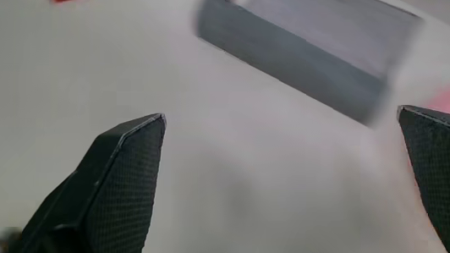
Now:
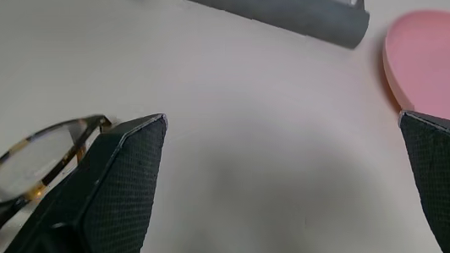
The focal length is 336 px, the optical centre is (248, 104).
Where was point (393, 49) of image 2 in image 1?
hidden
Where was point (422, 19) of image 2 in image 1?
out of view
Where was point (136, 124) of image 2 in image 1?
on the gripper
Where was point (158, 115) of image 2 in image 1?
on the gripper
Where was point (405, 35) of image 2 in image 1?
out of view
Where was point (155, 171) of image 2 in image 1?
on the gripper
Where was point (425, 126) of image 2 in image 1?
on the gripper
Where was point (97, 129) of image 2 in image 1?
hidden
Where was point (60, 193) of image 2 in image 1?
on the gripper
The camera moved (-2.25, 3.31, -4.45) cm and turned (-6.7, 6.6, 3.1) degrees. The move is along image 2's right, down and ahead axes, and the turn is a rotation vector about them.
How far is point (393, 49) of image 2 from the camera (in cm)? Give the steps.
Same point in image 1: hidden, so can't triangulate
Depth: about 29.0 cm
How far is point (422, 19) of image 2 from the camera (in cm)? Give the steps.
Same point in image 1: out of view, so can't triangulate
Depth: about 33.0 cm
